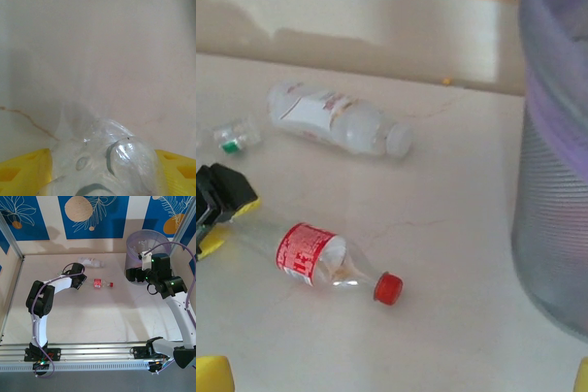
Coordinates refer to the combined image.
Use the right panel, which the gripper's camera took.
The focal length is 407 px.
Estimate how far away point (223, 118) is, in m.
0.611
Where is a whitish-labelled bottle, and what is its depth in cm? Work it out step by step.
Position in the image: (337, 117)
Edges: (268, 97), (411, 144)
Apparent size = sqrt((411 - 268)^2 + (144 - 97)^2) = 151 px
True size ≈ 19.9 cm
Depth = focal length * true size / apparent size = 407 * 19.9 / 151 = 53.6 cm
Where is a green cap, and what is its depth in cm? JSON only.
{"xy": [231, 143], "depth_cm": 53.8}
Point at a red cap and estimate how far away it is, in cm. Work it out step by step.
Position in the image: (388, 287)
Edges: (381, 302), (394, 276)
Apparent size = sqrt((394 - 381)^2 + (302 - 276)^2) = 29 px
True size ≈ 3.1 cm
Depth = focal length * true size / apparent size = 407 * 3.1 / 29 = 43.5 cm
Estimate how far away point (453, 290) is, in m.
0.436
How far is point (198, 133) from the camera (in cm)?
52.4
